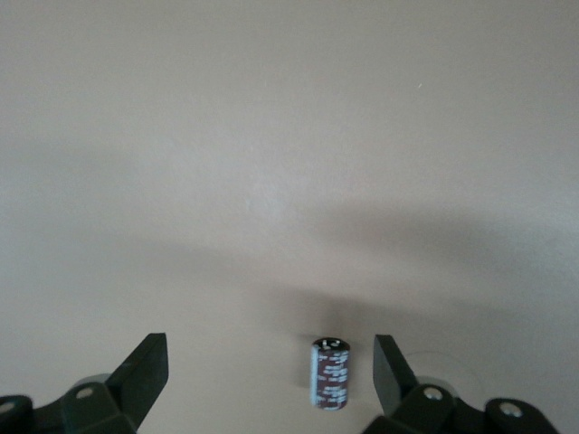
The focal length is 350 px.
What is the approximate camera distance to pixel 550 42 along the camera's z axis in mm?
255

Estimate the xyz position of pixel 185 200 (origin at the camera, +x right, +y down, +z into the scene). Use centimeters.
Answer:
(-9.4, -1.8, 30.6)

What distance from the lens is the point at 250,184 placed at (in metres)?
0.296

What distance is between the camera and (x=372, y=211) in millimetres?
281

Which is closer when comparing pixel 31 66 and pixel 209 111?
pixel 209 111

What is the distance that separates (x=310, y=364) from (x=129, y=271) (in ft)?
0.595

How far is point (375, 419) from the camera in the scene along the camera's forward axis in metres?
0.087

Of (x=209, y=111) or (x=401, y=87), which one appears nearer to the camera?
(x=401, y=87)

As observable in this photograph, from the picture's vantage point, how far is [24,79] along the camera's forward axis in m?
0.327

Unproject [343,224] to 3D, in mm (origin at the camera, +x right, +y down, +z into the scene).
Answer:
(41, 3, 285)

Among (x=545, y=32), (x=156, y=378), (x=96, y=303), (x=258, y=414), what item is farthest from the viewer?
(x=96, y=303)

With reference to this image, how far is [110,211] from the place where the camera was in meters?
0.318

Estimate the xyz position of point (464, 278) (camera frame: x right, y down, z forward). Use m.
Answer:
(0.134, 0.044, 0.271)

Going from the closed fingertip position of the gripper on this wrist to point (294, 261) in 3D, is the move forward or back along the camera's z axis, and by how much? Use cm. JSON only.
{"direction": "forward", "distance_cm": 12.8}

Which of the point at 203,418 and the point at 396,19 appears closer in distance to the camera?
the point at 396,19

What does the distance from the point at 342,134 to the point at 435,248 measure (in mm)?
116

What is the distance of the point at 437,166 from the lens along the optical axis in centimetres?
27.1

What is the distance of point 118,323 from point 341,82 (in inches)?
11.40

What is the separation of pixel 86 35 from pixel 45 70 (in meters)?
0.052

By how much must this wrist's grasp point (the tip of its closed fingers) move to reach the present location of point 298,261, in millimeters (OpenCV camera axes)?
(15, -28, 128)

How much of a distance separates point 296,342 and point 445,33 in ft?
0.895

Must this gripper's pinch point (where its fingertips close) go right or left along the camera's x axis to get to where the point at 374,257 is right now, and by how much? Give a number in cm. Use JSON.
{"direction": "right", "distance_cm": 7.7}

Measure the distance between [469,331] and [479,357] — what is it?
0.072ft

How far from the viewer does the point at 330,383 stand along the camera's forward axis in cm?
26.6

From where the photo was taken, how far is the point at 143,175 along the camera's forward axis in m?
0.312

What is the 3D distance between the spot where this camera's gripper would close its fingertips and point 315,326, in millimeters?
134

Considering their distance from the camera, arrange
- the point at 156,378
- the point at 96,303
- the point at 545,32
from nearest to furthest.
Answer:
the point at 156,378
the point at 545,32
the point at 96,303
